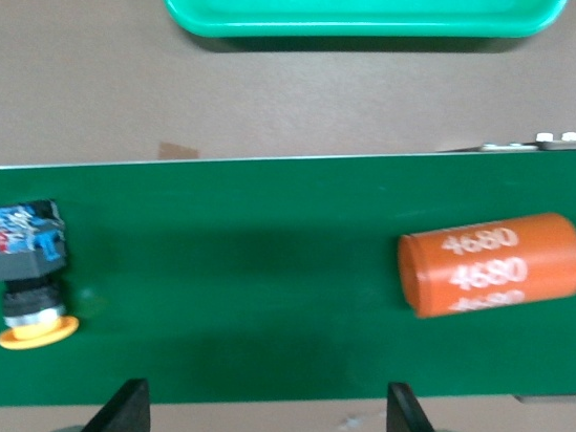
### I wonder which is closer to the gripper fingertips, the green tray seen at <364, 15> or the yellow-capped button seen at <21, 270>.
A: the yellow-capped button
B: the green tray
A: the yellow-capped button

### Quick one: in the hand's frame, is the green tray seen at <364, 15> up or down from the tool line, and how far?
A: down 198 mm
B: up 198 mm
B: up 198 mm

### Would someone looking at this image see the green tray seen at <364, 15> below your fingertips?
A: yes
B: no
B: no

